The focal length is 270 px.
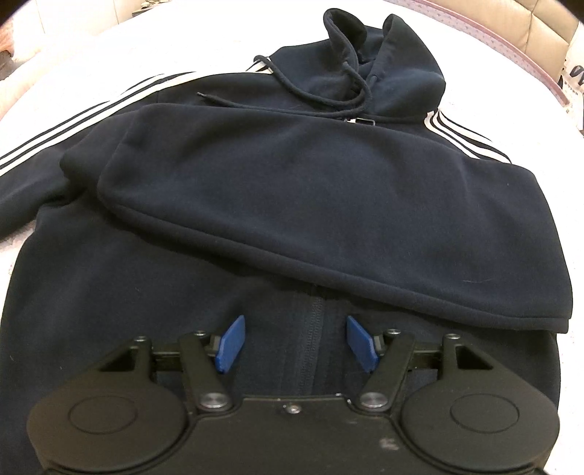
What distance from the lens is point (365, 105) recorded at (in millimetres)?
241

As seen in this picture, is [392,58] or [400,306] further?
[392,58]

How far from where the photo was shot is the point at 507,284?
0.15m

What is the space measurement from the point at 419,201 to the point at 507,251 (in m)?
0.09

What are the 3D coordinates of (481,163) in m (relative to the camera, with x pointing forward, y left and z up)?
(0.193, -0.166, 0.080)

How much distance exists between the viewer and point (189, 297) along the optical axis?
0.14 m

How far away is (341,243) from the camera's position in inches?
5.65

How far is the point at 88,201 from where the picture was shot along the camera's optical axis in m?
0.15

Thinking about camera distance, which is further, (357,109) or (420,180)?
(357,109)

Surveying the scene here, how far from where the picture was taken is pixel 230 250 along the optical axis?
13.7cm

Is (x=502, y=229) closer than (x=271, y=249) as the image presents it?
No

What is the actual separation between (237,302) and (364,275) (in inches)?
2.67

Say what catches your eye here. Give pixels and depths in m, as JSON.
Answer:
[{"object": "hoodie", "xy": [276, 204], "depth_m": 0.148}]

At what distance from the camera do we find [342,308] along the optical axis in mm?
139

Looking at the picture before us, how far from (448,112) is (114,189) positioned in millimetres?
372

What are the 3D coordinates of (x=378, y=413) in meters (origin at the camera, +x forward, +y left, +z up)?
(0.053, -0.019, -0.037)

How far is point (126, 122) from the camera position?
15.3cm

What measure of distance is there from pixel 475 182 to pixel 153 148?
0.24 metres
